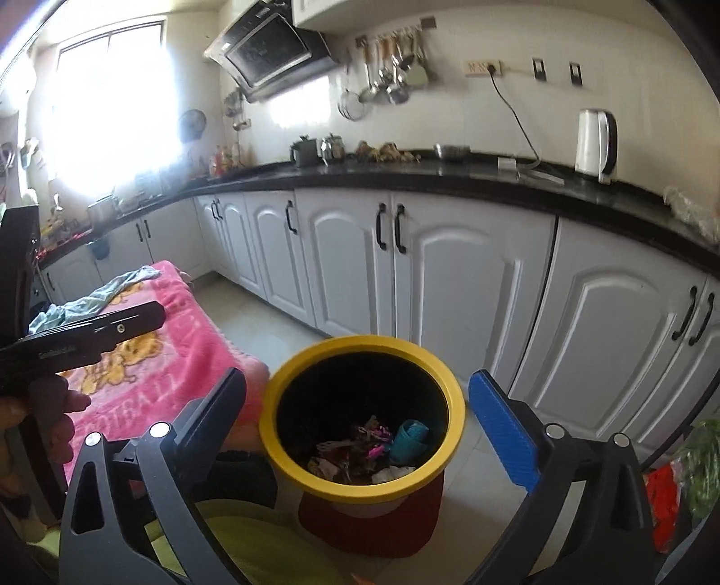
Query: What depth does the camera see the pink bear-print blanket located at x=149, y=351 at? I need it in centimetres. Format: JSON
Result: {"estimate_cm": 38.0}
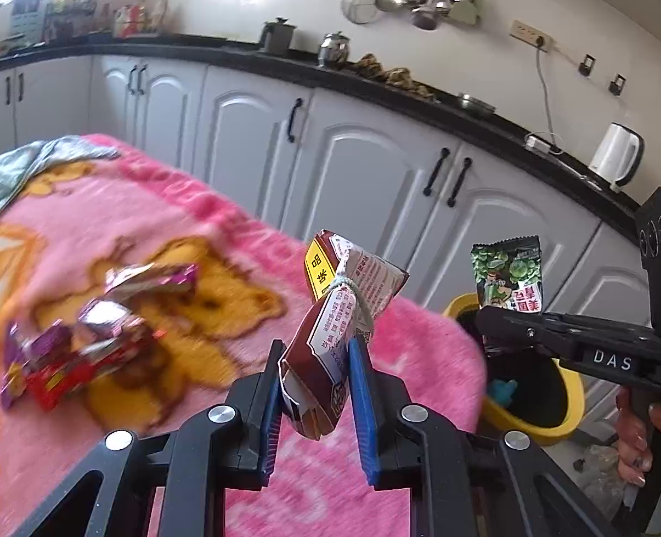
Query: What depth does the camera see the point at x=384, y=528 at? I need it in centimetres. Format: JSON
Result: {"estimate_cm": 16.8}
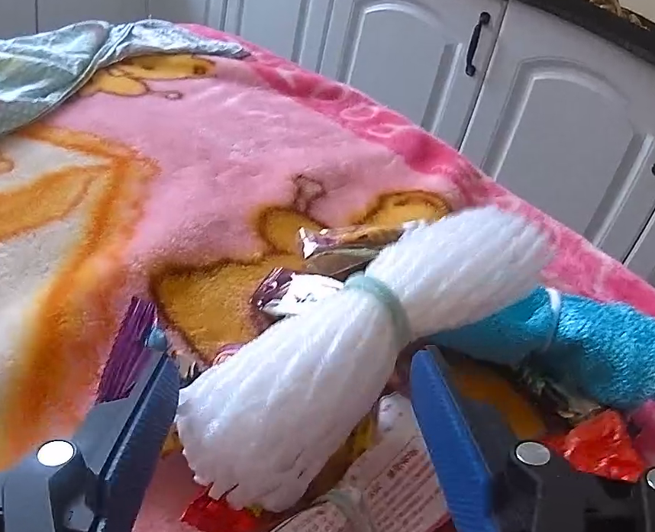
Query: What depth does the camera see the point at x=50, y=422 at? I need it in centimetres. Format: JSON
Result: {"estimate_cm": 14.2}
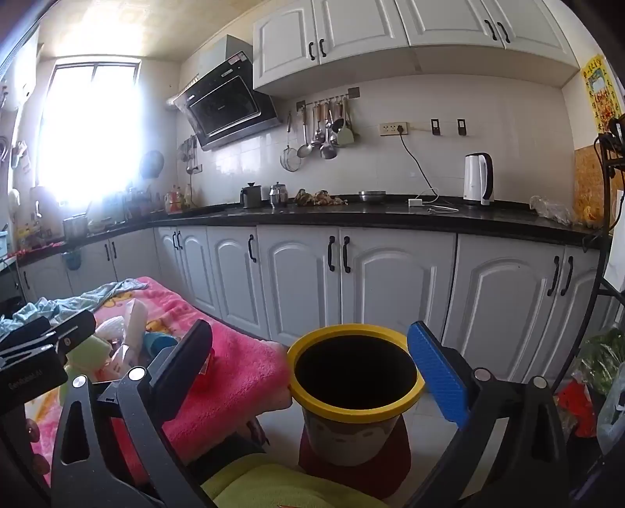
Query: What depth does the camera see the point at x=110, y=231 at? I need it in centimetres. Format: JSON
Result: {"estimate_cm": 134.1}
